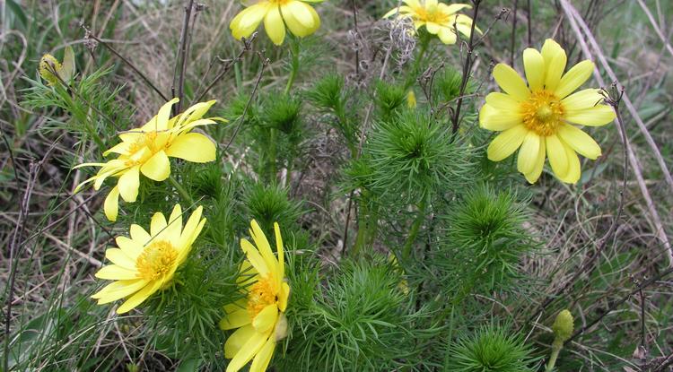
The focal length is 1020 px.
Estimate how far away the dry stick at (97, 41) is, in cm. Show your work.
Opposite edges: (80, 26), (168, 98)
Actual size ≈ 5.0 cm
Size in pixels = sqrt((168 - 80)^2 + (98 - 26)^2) = 114 px
Distance from the camera = focal length * actual size / size in pixels = 1020 * 5.0 / 114 = 44.7 cm
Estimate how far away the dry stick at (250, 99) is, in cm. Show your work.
Opposite edges: (262, 50), (224, 154)
Actual size ≈ 4.9 cm
Size in pixels = sqrt((262 - 224)^2 + (154 - 50)^2) = 111 px
Distance from the camera = focal length * actual size / size in pixels = 1020 * 4.9 / 111 = 45.0 cm
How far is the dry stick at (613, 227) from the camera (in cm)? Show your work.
Opposite edges: (613, 83), (533, 321)
Actual size ≈ 12.6 cm
Size in pixels = sqrt((613 - 533)^2 + (321 - 83)^2) = 251 px
Distance from the camera = focal length * actual size / size in pixels = 1020 * 12.6 / 251 = 51.2 cm
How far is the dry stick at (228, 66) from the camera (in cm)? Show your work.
Opposite edges: (257, 33), (195, 100)
Actual size ≈ 4.0 cm
Size in pixels = sqrt((257 - 195)^2 + (100 - 33)^2) = 91 px
Distance from the camera = focal length * actual size / size in pixels = 1020 * 4.0 / 91 = 44.8 cm
